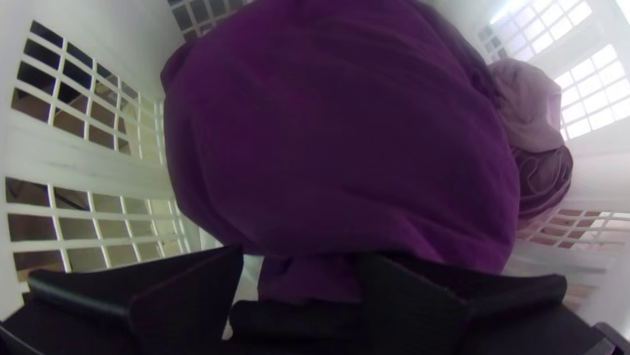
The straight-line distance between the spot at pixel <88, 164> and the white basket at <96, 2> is 5.9 in.
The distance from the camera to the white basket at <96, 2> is 6.1 in.
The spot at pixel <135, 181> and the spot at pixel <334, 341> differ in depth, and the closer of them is the spot at pixel <334, 341>.
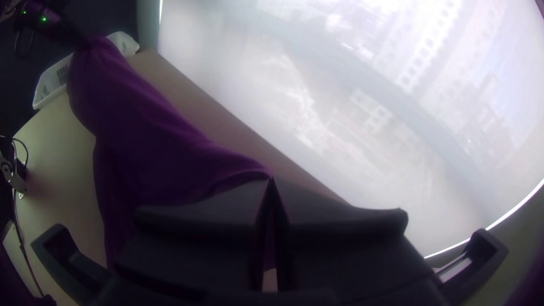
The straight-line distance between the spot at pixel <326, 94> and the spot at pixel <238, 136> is 12.2 in.
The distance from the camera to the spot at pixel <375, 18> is 15.4 in.
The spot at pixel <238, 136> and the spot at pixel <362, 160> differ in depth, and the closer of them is the spot at pixel <238, 136>.
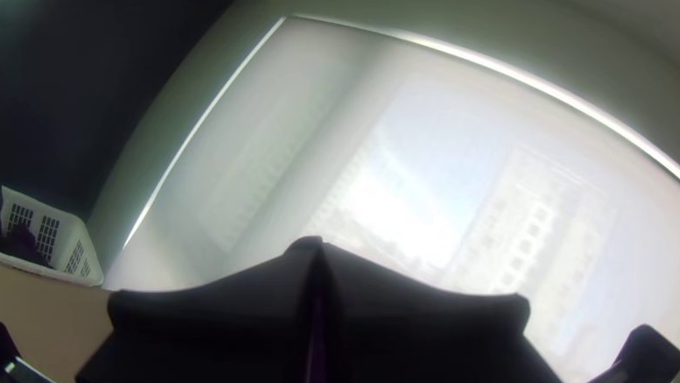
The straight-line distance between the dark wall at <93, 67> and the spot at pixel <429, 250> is 63.7 in.
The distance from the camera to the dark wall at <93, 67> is 39.2 in.
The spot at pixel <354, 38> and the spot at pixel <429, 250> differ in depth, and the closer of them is the spot at pixel <429, 250>.
